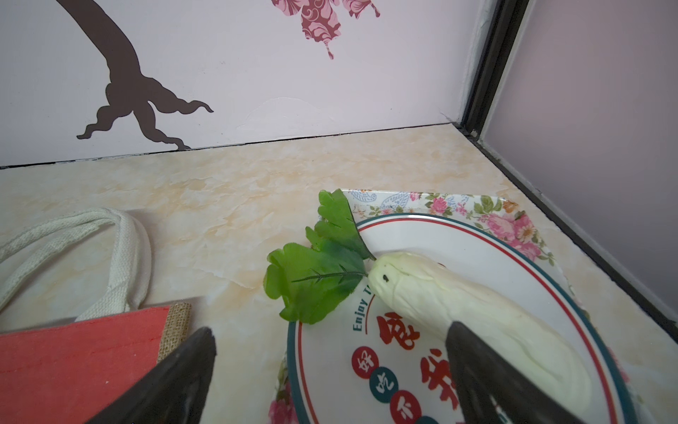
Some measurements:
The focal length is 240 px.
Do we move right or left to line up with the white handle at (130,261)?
left
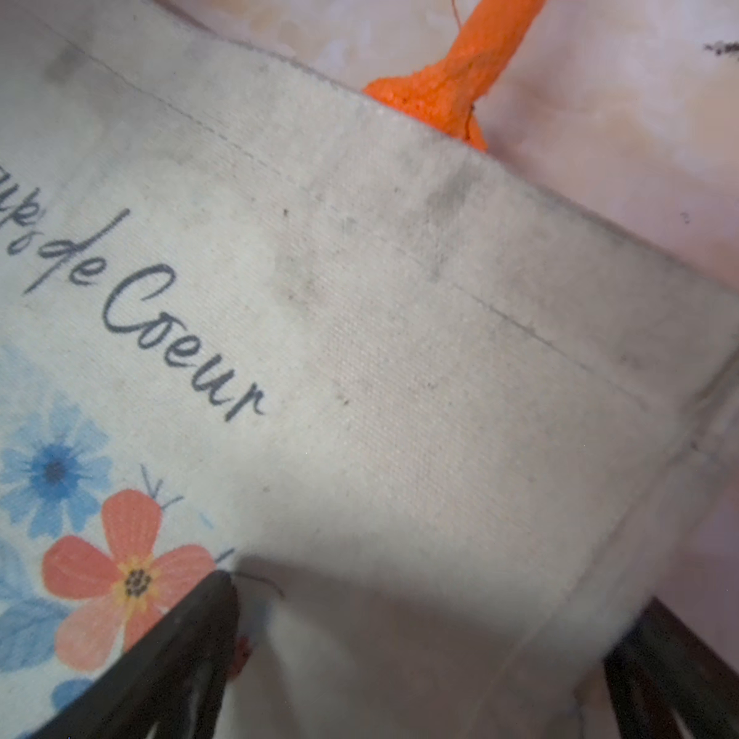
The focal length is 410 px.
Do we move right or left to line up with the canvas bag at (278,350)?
left
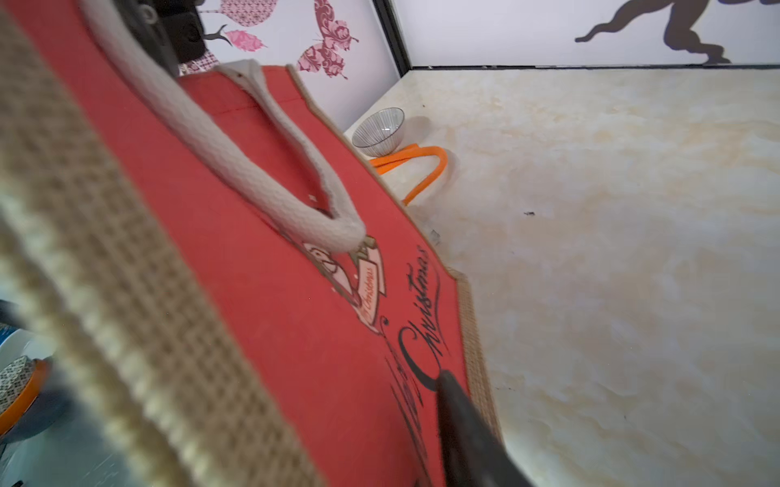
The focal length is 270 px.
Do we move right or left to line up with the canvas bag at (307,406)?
left
